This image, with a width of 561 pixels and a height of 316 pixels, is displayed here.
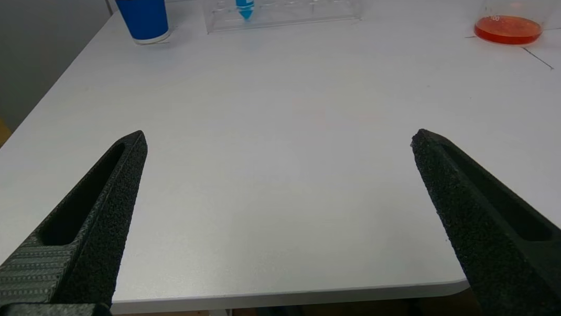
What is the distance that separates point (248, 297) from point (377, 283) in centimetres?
8.3

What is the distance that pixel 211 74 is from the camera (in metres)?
0.431

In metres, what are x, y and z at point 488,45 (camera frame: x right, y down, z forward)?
(0.266, -0.143, 0.446)

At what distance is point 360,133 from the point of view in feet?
1.086

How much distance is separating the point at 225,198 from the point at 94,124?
199mm

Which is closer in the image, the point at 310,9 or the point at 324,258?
the point at 324,258

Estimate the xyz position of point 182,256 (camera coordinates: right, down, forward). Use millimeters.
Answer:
(-71, 70, 239)

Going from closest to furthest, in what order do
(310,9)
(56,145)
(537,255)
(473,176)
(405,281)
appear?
(537,255), (473,176), (405,281), (56,145), (310,9)

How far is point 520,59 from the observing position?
1.374 ft

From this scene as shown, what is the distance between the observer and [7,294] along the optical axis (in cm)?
6.0

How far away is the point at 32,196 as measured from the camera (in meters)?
0.287

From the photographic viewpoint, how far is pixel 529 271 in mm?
72

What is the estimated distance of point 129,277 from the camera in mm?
228

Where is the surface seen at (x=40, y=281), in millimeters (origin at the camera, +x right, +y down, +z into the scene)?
(-47, 24, 63)

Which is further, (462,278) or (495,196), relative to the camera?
(462,278)

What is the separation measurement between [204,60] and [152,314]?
0.332m

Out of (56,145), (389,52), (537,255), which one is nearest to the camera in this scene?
(537,255)

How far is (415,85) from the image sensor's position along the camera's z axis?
1.269ft

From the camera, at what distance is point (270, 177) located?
293 millimetres

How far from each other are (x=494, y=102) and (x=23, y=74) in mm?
1001

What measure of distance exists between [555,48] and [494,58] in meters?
0.077

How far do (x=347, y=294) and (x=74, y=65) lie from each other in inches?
19.14
